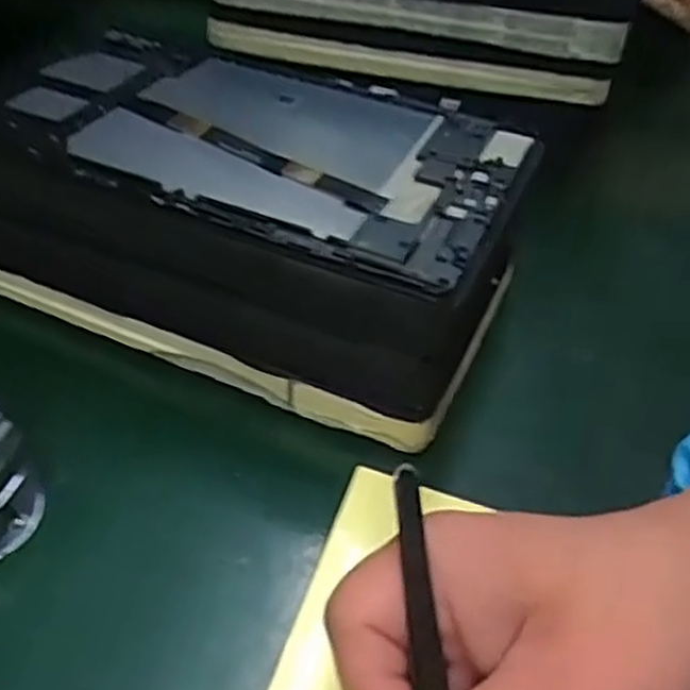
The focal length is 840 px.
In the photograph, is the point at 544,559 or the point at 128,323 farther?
the point at 128,323

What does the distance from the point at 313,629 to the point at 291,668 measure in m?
0.01

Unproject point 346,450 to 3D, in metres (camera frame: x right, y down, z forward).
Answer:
(0.000, 0.044, 0.354)

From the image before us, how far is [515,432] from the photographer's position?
0.48 meters

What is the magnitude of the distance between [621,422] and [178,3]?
57.5 cm

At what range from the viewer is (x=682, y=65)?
2.259 feet

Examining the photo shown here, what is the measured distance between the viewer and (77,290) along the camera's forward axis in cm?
37.2

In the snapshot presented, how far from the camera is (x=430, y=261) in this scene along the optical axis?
318 mm

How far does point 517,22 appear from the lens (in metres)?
0.51

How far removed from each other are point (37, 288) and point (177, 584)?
16.7cm

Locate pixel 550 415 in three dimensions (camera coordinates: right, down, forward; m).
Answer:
(0.111, 0.039, 0.476)

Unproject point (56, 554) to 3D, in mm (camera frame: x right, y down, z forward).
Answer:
(-105, 76, 293)

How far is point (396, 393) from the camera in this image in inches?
13.22

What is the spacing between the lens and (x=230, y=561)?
29.9 centimetres

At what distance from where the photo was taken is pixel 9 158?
347 millimetres

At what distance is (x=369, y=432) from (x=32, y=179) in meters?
0.18

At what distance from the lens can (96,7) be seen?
0.83 m

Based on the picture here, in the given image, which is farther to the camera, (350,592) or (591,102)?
(591,102)

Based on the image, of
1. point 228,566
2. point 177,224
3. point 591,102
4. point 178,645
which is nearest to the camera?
point 178,645

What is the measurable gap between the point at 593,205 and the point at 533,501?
0.21 m

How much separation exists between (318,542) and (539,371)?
0.664ft

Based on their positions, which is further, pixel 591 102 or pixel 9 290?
pixel 591 102

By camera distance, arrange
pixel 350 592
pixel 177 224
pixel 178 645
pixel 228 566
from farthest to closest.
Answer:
pixel 177 224, pixel 228 566, pixel 178 645, pixel 350 592
